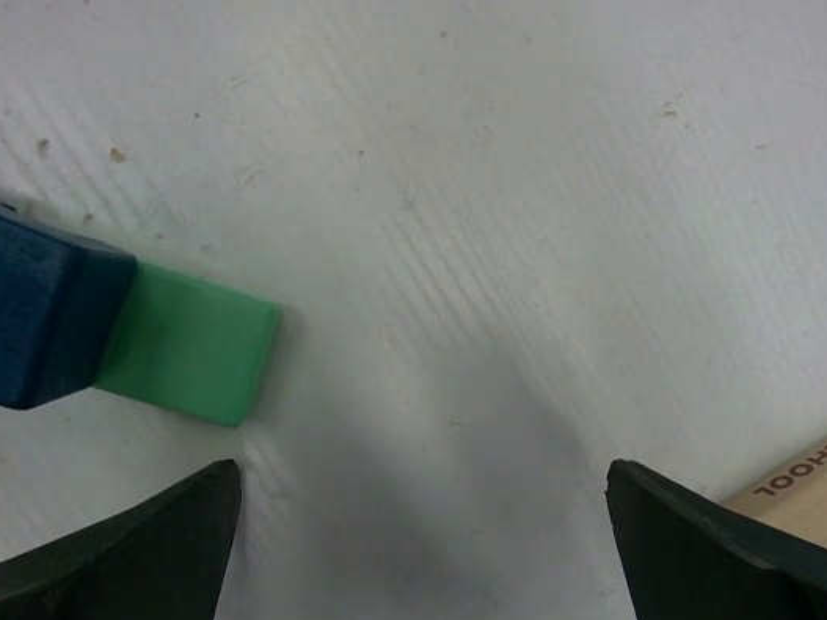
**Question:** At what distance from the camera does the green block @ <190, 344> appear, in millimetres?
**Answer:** 135

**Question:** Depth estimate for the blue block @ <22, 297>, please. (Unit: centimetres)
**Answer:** 10.1

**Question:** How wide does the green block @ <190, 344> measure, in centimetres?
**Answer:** 3.1

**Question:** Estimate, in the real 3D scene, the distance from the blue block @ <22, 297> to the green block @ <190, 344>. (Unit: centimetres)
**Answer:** 3.7

